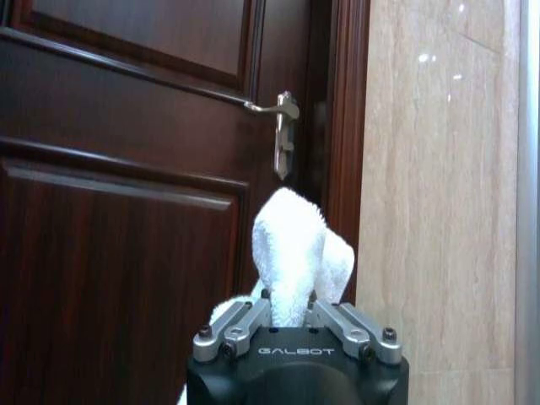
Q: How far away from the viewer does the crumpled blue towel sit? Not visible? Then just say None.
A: None
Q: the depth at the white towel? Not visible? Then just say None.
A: About 7.3 inches.
